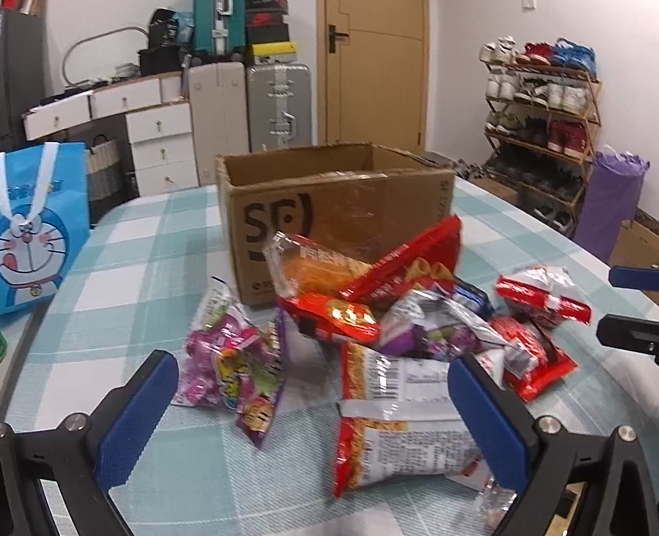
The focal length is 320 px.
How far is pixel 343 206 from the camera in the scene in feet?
1.147

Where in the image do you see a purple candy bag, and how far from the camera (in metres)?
[238,373], 0.251 metres

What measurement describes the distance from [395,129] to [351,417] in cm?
370.7

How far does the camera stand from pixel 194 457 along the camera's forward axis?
0.712ft

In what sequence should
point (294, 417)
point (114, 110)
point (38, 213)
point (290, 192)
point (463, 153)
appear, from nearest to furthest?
1. point (294, 417)
2. point (290, 192)
3. point (38, 213)
4. point (114, 110)
5. point (463, 153)

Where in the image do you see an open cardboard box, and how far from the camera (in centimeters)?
(338,210), 35.0 centimeters

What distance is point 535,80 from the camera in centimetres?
174.0

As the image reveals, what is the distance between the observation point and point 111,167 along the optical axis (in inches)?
75.11

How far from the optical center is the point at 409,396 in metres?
0.196

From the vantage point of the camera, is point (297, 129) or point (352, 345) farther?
point (297, 129)

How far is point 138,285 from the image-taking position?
0.413 metres

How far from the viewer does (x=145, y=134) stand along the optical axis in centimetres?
177.4

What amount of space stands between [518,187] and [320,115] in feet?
6.669

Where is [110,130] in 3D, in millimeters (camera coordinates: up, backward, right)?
(1055, -1914, -1678)

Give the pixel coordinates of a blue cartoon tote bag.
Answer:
(22, 231)

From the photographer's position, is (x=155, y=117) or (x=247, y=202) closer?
(x=247, y=202)

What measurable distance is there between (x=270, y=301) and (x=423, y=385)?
233 millimetres

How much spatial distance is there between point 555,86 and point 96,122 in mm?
3352

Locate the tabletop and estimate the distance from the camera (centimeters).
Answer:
(154, 258), 48.1 centimeters

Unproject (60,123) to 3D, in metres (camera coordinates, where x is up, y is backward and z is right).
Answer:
(0.990, -1.478, -1.838)

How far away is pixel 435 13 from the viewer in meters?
2.729
